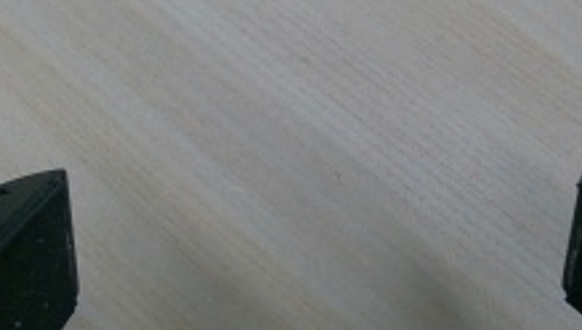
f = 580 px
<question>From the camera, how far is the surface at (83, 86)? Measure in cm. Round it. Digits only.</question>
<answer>13</answer>
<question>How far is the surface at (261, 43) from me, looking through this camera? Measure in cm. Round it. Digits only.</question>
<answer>14</answer>
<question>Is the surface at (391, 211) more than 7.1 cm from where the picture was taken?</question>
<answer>yes</answer>
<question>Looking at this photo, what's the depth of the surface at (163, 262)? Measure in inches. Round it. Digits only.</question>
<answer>5</answer>
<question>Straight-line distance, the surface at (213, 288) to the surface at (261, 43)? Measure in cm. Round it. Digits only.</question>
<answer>6</answer>
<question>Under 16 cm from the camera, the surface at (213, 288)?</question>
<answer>yes</answer>
